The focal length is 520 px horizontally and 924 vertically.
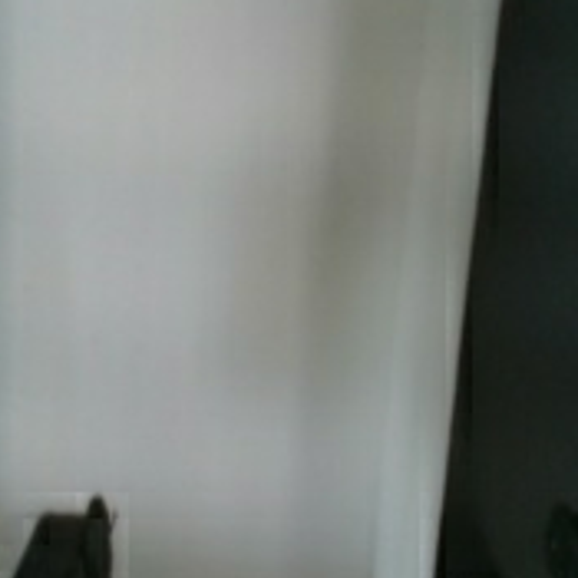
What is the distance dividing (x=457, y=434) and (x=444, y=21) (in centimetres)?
8.9

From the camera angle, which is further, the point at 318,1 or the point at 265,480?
the point at 265,480

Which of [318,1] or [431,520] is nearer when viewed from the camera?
[318,1]

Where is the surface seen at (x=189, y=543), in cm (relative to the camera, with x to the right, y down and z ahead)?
(-4.0, 5.8, 21.4)

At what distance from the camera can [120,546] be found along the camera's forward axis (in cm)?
21.5

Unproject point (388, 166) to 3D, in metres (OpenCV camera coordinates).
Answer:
(0.037, -0.026, 0.194)

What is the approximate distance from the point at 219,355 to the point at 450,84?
104 mm

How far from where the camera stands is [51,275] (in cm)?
20.1

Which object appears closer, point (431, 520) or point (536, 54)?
point (536, 54)

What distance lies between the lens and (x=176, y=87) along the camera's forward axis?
19.2cm

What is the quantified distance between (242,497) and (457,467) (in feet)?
0.283

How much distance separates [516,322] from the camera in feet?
0.658

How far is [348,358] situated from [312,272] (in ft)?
0.079

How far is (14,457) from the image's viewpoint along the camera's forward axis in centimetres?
21.1

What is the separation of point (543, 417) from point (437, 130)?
0.077m

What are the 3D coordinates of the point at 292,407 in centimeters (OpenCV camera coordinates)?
(0.1, 2.7, 20.7)

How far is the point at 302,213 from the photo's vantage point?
197 millimetres

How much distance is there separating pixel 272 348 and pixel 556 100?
0.117 metres

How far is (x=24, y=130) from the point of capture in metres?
0.195

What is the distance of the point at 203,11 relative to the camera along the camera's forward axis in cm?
18.9

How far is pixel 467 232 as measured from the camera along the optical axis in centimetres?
19.7
